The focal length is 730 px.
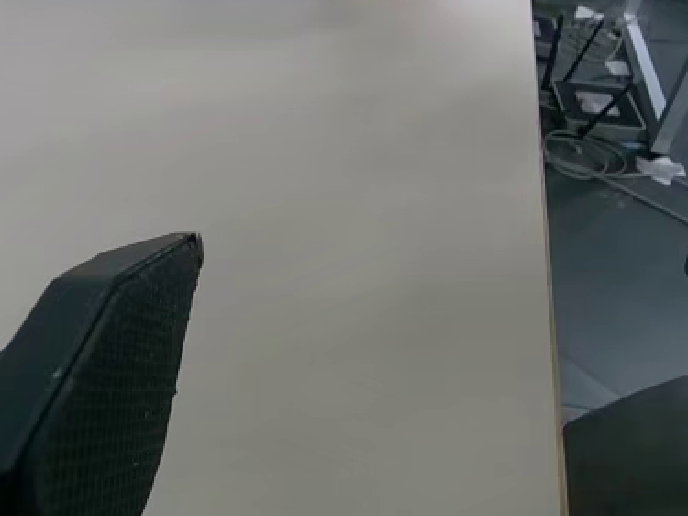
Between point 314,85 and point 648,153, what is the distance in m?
1.54

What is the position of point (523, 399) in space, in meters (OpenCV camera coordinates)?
(0.045, 0.035, 0.181)

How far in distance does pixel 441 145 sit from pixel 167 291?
0.18m

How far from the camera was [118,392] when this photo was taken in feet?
0.25

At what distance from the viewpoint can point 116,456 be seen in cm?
7.5

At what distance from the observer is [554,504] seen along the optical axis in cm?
16.0

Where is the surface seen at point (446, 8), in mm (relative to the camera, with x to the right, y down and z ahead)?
(50, -121, 340)

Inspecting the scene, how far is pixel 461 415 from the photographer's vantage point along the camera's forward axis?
176 millimetres

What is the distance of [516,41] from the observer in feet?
1.06

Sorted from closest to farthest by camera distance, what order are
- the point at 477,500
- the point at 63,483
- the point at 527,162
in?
the point at 63,483
the point at 477,500
the point at 527,162

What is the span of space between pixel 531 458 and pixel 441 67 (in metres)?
0.18

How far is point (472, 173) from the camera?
24.7 centimetres

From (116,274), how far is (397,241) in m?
0.15

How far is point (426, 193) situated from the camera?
0.24m

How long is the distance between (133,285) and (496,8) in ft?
1.01

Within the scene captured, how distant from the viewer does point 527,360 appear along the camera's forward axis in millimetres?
190

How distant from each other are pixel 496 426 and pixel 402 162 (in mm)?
106

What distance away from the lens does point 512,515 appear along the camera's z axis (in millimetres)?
158

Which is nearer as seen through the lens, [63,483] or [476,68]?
[63,483]

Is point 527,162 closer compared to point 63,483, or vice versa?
point 63,483

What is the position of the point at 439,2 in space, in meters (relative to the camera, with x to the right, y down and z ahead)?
(0.047, -0.125, 0.345)

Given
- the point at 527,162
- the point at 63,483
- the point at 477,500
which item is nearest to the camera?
the point at 63,483
